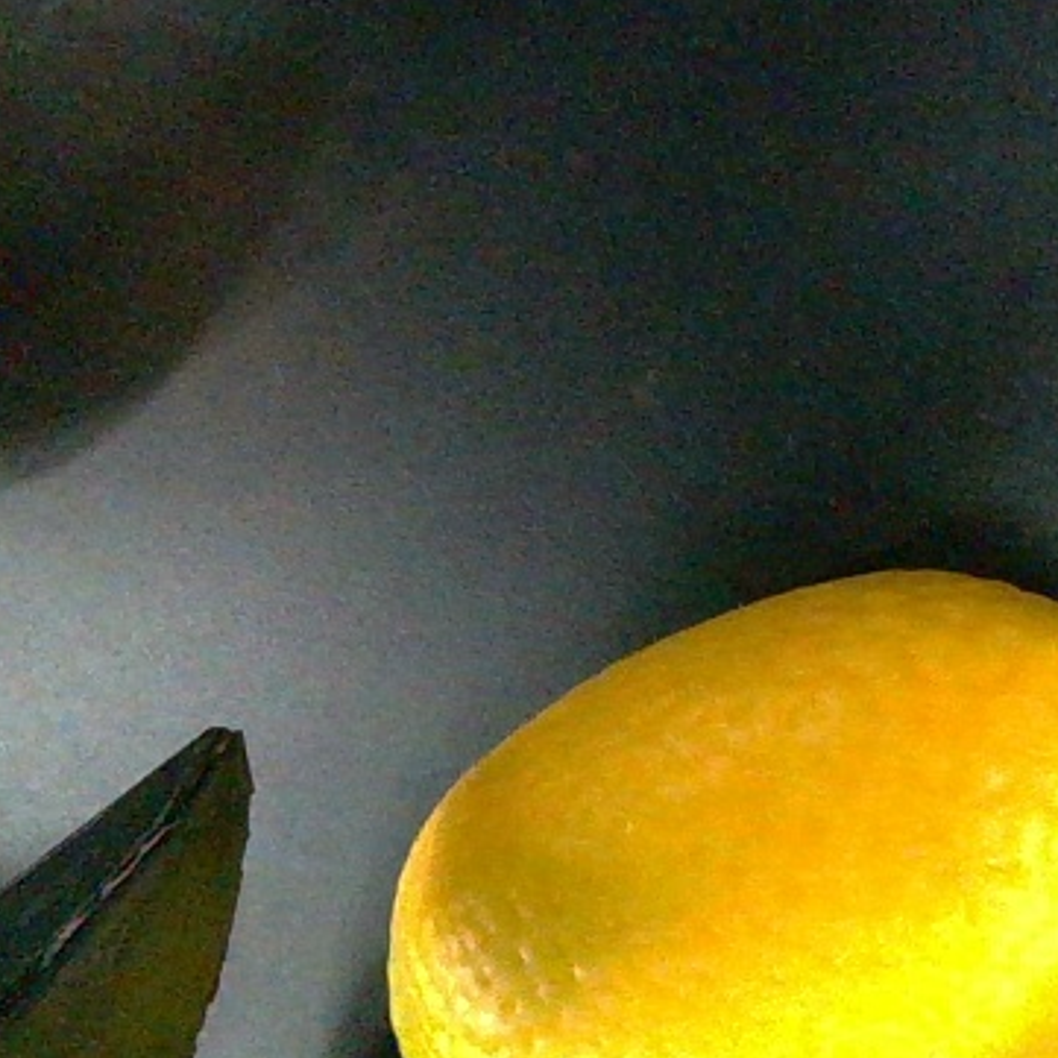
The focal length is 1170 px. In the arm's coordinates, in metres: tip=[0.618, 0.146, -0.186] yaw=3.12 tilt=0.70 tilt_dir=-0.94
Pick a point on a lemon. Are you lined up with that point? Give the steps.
Lemon: at (825, 880)
Spot straight below the gripper: (712, 777)
Offset right in the image ≈ 0.013 m
Offset up in the image ≈ -0.004 m
Image right, in the arm's axes = (cos(yaw), sin(yaw)) = (cos(3.12), sin(3.12)) = (-1.000, 0.022)
Image up, in the arm's axes = (-sin(yaw), cos(yaw)) = (-0.022, -1.000)
Move = offset right * image right + offset up * image up = 0.013 * (-1.000, 0.022) + (-0.004) * (-0.022, -1.000) = (-0.013, 0.004) m
New position = tip + move = (0.618, 0.146) + (-0.013, 0.004) = (0.605, 0.150) m
Distance to move = sqrt((-0.013)^2 + 0.004^2) = 0.014 m
Lined up (within 0.02 m)? 0.014 < 0.02, so yes
